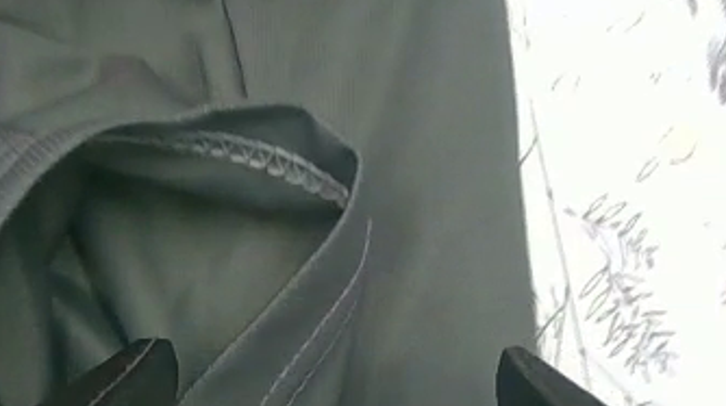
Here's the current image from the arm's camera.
Measure the sideways offset of the grey cloth at x=311, y=14 from the jaws.
0.005 m left
Project the fingertip-to-grey cloth at x=311, y=14 vector onto the approach axis: how long is it?
0.088 m
